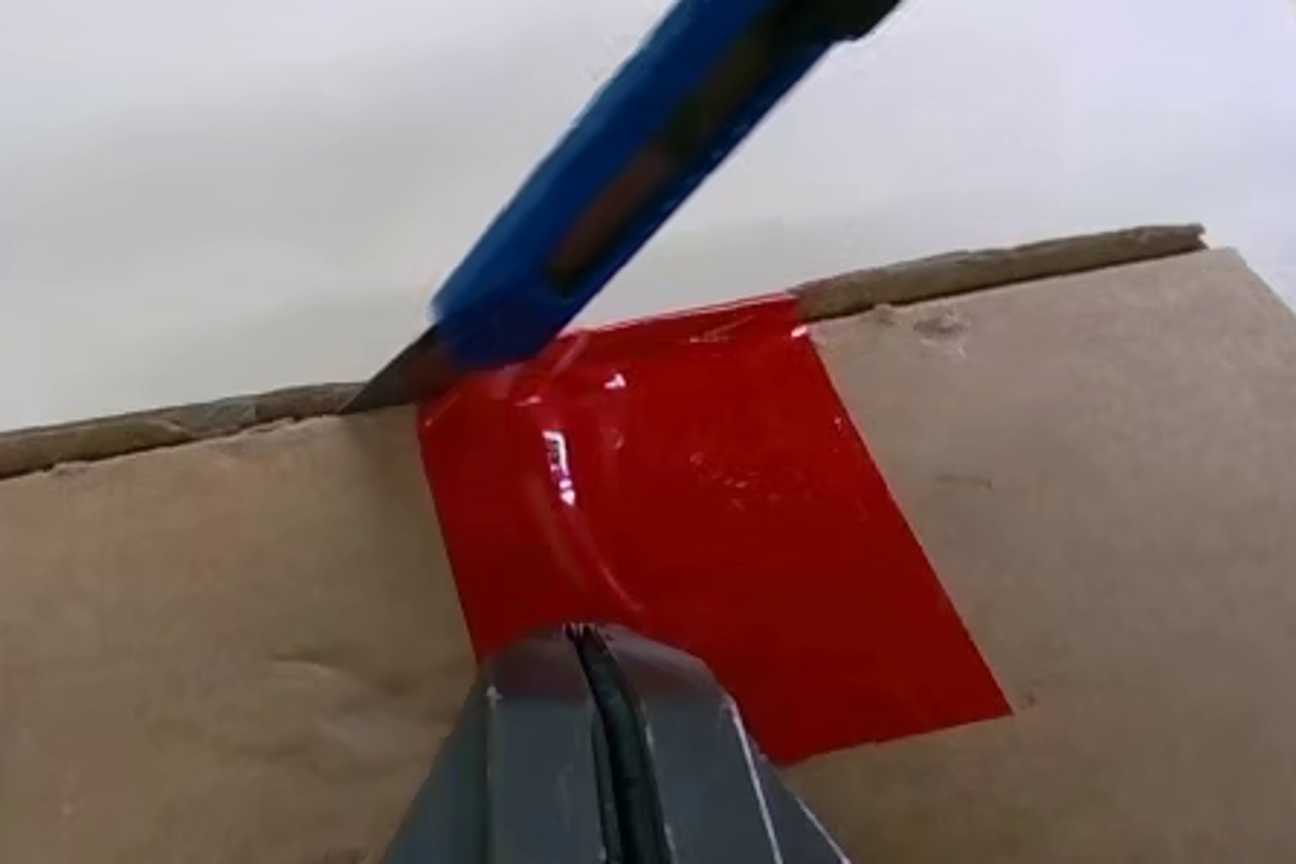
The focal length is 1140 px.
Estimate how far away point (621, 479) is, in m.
0.114
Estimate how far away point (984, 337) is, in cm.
12.5
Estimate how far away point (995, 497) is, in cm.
11.7
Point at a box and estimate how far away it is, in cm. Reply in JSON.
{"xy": [302, 769], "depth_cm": 9.7}
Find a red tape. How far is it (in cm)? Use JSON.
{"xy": [705, 520], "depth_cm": 11.1}
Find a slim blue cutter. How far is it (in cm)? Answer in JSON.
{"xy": [665, 111], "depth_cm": 10.3}
